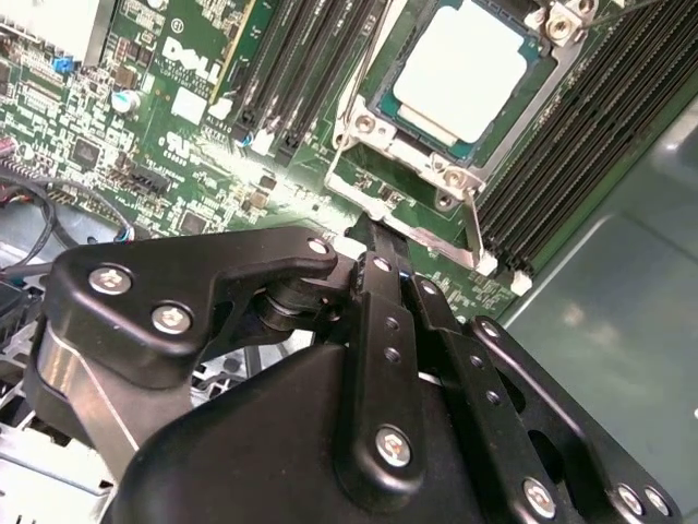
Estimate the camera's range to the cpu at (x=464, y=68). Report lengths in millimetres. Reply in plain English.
Roughly 175 mm from the viewpoint.
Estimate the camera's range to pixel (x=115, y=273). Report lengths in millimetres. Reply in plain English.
Roughly 72 mm from the viewpoint.
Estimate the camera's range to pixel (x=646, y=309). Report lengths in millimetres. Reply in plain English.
Roughly 158 mm from the viewpoint.
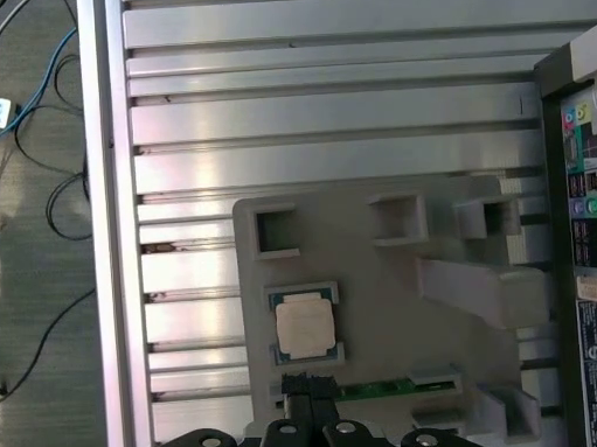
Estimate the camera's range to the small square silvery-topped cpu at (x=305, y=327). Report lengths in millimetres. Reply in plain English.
Roughly 351 mm from the viewpoint.
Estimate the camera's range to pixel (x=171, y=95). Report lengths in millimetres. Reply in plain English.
Roughly 370 mm from the viewpoint.
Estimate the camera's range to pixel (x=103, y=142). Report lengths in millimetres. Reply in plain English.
Roughly 363 mm from the viewpoint.
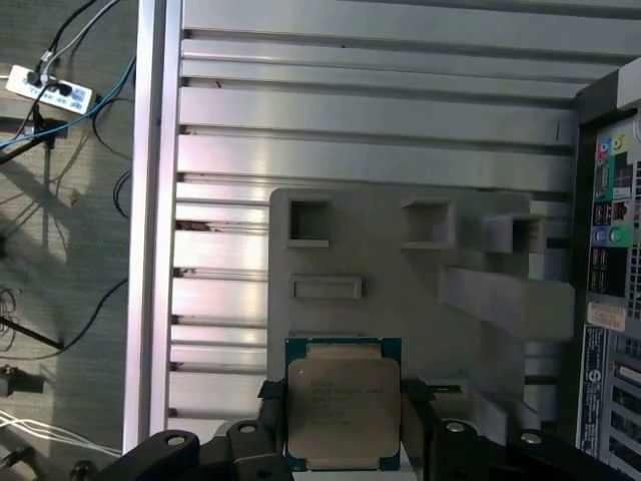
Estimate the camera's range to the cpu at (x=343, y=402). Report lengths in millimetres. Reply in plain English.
Roughly 142 mm from the viewpoint.
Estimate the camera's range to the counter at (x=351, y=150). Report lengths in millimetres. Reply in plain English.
Roughly 331 mm from the viewpoint.
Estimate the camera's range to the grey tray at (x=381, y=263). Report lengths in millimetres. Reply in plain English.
Roughly 327 mm from the viewpoint.
